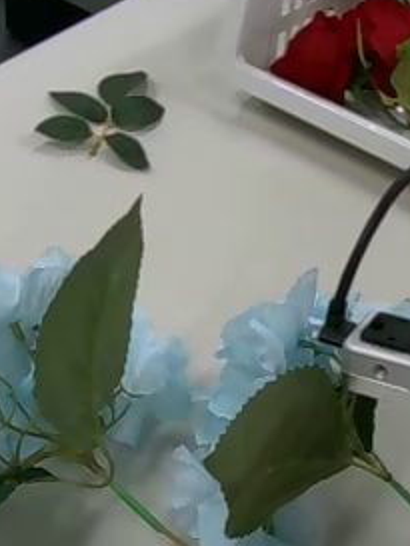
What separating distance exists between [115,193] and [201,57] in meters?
0.253

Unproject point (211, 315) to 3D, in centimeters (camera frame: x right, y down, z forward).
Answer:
(0.4, 2.9, 52.6)

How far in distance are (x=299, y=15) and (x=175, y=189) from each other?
0.266 meters

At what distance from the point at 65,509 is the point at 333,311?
0.171m

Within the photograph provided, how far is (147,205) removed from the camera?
2.003ft

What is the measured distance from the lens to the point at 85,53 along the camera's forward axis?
2.554ft

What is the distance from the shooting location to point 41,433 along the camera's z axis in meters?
0.370

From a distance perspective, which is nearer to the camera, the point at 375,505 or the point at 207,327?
the point at 375,505

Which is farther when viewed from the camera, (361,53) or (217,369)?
(361,53)

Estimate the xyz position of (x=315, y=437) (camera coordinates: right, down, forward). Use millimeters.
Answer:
(51, 76, 356)

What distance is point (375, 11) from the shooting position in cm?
73.0

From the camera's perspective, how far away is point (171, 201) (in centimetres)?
61.9

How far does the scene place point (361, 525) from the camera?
412mm

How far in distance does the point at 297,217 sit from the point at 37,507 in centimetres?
32.1

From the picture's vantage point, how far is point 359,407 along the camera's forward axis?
0.384 meters

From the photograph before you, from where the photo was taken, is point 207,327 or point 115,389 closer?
point 115,389

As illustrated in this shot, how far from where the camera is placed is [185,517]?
0.404 m

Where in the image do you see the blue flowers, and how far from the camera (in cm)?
(3, 365), 36.6 cm
